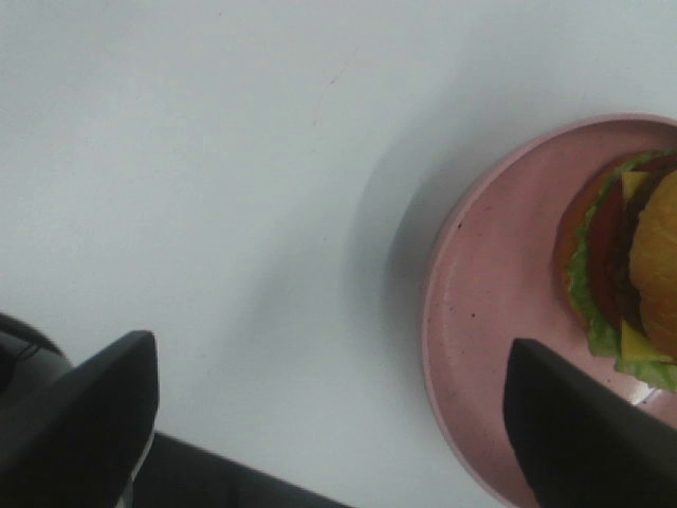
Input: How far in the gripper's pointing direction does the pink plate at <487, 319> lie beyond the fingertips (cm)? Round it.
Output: 12
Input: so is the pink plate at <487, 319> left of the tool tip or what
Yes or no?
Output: No
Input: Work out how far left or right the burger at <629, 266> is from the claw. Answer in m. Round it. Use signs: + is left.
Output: -0.13
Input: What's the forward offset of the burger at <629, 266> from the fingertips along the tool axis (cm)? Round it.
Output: 11
